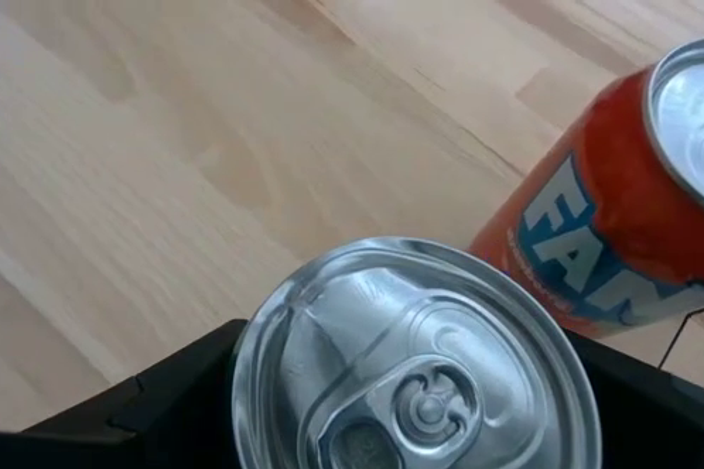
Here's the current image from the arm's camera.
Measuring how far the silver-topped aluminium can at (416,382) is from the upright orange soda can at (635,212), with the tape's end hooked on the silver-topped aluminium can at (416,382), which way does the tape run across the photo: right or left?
Right.
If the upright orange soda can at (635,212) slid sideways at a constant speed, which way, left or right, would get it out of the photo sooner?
Right.
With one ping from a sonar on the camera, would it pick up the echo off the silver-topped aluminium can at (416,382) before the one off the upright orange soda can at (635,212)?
Yes.
